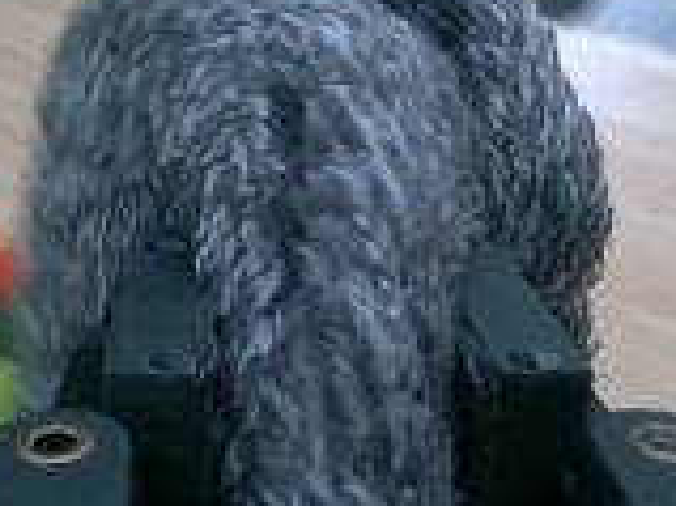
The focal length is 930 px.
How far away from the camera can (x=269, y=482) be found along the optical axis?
74 mm

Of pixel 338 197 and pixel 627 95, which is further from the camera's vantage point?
pixel 627 95

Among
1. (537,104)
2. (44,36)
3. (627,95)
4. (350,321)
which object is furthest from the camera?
(44,36)

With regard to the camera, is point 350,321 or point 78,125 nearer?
point 350,321

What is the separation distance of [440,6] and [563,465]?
2.10 inches

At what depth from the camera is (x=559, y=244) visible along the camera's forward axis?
102mm

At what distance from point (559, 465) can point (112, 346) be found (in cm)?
3.8

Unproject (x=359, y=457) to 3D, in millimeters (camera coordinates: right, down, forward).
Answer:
(1, 16, 74)

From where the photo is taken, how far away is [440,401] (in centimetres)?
7.9

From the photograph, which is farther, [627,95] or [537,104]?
[627,95]

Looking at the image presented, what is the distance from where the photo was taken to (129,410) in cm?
7.1

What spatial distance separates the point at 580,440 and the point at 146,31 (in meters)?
0.059

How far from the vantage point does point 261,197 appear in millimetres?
84

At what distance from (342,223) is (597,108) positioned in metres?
0.363

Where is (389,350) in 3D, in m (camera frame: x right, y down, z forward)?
(0.004, 0.008, 0.076)

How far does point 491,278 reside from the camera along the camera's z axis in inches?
3.59

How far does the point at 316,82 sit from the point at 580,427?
0.038 meters

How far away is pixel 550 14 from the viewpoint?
197.9cm

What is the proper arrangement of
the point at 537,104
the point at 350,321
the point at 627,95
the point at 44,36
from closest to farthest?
1. the point at 350,321
2. the point at 537,104
3. the point at 627,95
4. the point at 44,36

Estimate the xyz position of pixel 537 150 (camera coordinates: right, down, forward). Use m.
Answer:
(0.021, -0.011, 0.100)

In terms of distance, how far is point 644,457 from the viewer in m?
0.073

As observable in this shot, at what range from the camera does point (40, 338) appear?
0.106 m

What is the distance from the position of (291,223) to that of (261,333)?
0.011 meters
